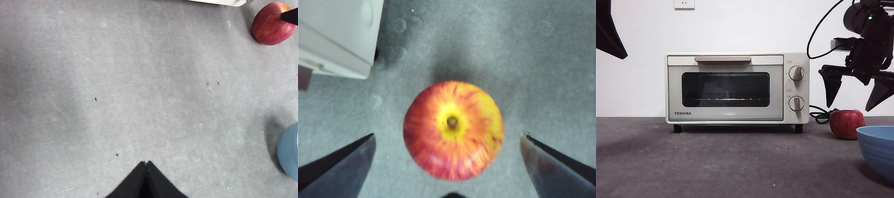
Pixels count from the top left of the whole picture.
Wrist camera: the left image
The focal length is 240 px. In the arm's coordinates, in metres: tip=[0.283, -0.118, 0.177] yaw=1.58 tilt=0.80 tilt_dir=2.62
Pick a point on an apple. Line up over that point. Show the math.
Apple: at (271, 24)
Going straight down, the gripper lands at: (75, 190)
Error right in the image ≈ 0.316 m
Error up in the image ≈ 0.290 m
Image right, in the arm's axes = (cos(yaw), sin(yaw)) = (cos(1.58), sin(1.58)) = (-0.009, 1.000)
Image up, in the arm's axes = (-sin(yaw), cos(yaw)) = (-1.000, -0.009)
Move = error right · image right + error up · image up = 0.316 · (-0.009, 1.000) + 0.290 · (-1.000, -0.009) = (-0.293, 0.313) m
Goal = tip + move = (0.283, -0.118) + (-0.293, 0.313) = (-0.010, 0.195) m
Distance to move = √((-0.293)² + 0.313²) = 0.429 m
Lined up before moving (within 0.02 m)? 0.429 ≥ 0.02, so no
